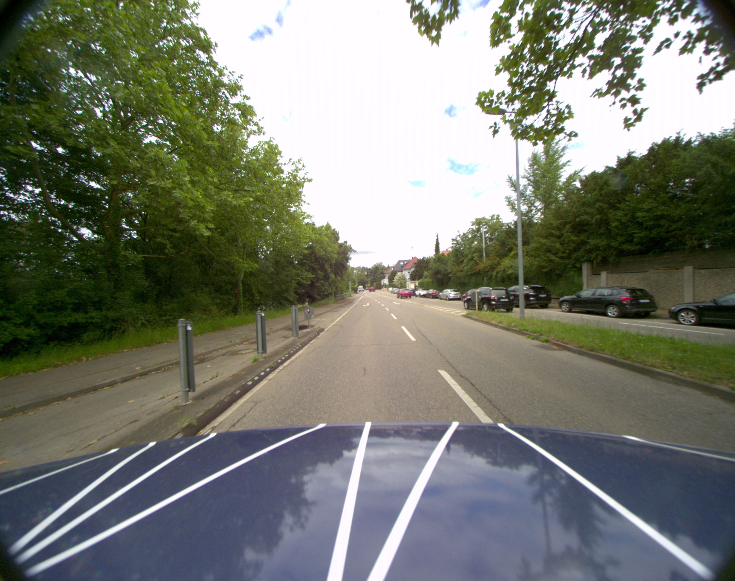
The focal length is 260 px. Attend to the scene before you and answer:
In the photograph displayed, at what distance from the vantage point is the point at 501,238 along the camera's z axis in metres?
25.2

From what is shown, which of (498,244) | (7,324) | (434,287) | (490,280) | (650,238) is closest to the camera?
(7,324)

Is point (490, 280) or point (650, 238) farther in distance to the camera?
point (490, 280)

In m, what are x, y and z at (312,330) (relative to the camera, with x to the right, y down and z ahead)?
(-2.66, 1.76, 12.17)

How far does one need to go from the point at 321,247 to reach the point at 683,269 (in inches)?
893

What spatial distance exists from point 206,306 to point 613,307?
20938mm

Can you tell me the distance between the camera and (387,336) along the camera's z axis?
30.3ft

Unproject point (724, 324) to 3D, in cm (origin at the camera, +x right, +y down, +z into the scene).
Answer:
(1240, 110, 901)

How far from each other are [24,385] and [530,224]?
3050cm

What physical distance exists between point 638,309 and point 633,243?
17.8 feet

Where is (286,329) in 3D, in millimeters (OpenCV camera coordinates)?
(-4053, 1760, 12722)

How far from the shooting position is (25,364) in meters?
6.12

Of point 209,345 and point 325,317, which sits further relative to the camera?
point 325,317

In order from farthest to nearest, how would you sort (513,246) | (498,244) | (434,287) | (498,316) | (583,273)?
(434,287) > (498,244) > (513,246) > (583,273) > (498,316)

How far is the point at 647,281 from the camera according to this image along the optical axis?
562 inches

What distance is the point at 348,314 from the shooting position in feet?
63.0

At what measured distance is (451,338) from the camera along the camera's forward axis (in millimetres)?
8553

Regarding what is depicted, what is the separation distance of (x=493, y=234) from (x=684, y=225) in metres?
17.7

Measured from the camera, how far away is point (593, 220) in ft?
54.1

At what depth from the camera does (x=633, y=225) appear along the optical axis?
47.6ft

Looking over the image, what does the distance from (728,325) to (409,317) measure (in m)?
11.7

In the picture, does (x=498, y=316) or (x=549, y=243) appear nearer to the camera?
(x=498, y=316)

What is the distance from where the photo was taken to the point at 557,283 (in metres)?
20.0
